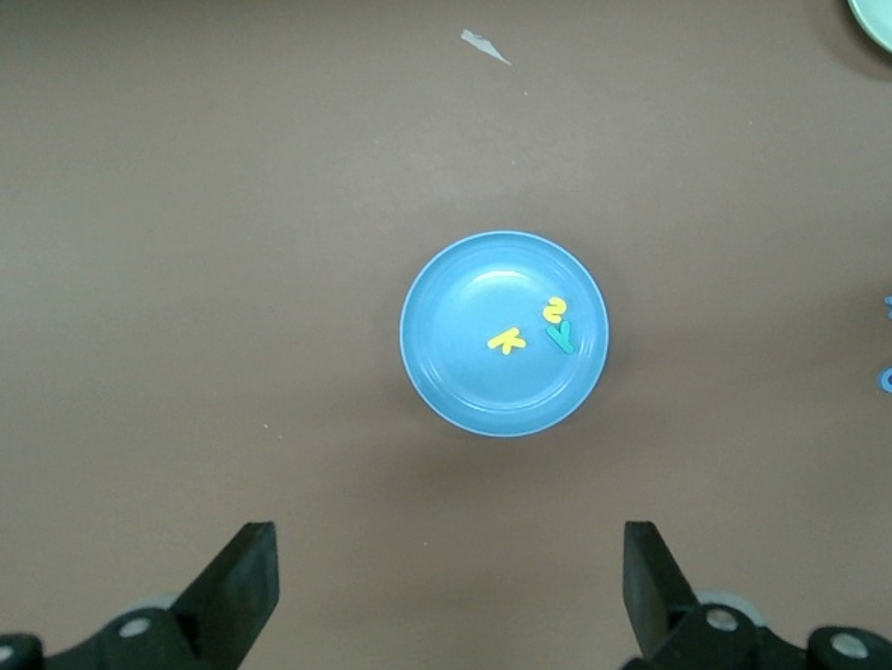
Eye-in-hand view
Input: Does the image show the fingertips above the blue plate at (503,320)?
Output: No
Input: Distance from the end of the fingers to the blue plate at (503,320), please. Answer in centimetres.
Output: Approx. 41.1 centimeters
